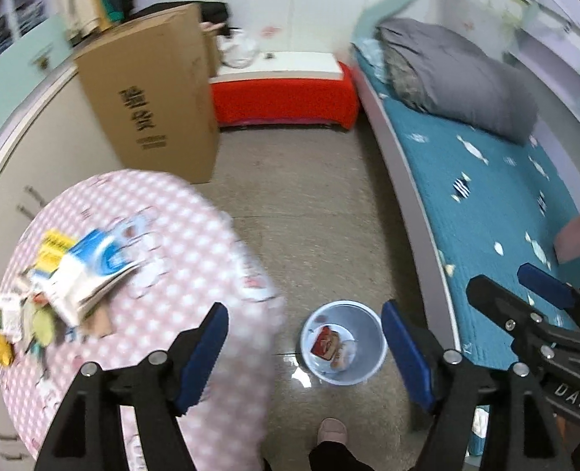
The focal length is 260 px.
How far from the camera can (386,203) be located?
3.979 feet

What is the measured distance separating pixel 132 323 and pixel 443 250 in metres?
0.725

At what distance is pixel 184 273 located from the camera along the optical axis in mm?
289

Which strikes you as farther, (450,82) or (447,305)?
(450,82)

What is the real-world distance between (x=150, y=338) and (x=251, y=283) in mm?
140

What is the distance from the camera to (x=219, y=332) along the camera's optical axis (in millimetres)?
106

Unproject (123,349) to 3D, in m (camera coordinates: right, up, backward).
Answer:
(-0.202, -0.135, -0.240)

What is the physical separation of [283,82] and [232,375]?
1273 millimetres

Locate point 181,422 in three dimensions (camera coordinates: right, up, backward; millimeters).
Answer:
(-121, -200, -207)

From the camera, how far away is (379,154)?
137.9cm

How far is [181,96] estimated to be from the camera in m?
0.822

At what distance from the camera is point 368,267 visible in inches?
41.43

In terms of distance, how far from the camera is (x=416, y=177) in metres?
0.764

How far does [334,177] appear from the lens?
1281mm

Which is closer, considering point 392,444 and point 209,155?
point 392,444

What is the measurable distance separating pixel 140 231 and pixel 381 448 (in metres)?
1.054

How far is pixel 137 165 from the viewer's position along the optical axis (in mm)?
1087

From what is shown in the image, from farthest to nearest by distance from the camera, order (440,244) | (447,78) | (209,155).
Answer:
(209,155) > (447,78) > (440,244)

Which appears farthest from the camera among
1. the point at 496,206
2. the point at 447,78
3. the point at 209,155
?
the point at 209,155

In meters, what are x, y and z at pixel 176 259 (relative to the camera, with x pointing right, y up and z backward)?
(-0.140, -0.029, -0.298)

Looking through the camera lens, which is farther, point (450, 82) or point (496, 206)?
point (450, 82)

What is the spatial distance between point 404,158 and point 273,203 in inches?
24.42

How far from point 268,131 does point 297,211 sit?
23.24 inches
